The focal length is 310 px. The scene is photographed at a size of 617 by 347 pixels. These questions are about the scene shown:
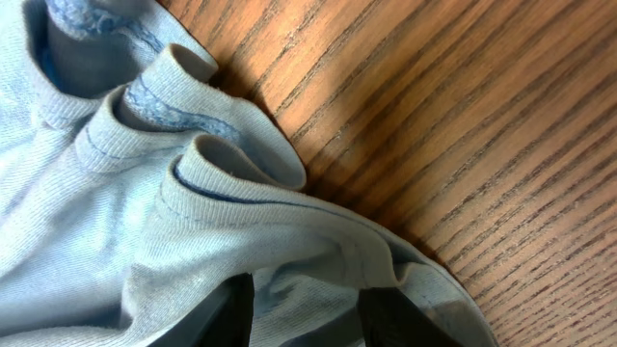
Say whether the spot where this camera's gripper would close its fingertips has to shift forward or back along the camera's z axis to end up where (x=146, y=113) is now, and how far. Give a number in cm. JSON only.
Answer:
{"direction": "back", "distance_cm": 2.1}

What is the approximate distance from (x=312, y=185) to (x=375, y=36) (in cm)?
4.3

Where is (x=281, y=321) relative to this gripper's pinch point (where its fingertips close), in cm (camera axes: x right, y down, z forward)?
(-0.7, 1.1, 0.1)

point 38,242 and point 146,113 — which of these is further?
point 38,242

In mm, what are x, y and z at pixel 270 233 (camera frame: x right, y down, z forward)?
(-9, 17, 84)

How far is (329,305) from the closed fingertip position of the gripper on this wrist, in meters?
0.009

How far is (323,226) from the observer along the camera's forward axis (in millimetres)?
83

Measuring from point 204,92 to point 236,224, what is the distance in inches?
1.36

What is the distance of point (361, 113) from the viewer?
0.082m

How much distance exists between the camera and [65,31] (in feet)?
0.252

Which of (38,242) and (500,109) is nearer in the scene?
(500,109)

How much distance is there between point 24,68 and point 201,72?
52mm

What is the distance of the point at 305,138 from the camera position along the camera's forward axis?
87 millimetres

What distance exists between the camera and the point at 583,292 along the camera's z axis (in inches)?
3.33

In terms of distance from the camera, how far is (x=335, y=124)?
0.278ft

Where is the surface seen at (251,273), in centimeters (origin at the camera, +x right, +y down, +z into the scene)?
(-1.6, 2.9, 9.1)

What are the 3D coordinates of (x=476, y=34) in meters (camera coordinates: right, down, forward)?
(0.040, -0.032, 0.072)

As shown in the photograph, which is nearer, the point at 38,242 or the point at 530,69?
the point at 530,69

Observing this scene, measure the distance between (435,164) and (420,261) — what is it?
2.8 centimetres

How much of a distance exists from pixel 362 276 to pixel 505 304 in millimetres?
44

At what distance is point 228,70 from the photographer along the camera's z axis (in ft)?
0.283

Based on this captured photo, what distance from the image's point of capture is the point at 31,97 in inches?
3.49

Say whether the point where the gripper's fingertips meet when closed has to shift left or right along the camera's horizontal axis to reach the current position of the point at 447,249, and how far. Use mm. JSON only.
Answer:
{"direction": "right", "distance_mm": 41}

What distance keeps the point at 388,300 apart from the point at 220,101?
0.202 feet

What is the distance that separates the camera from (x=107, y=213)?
96 mm
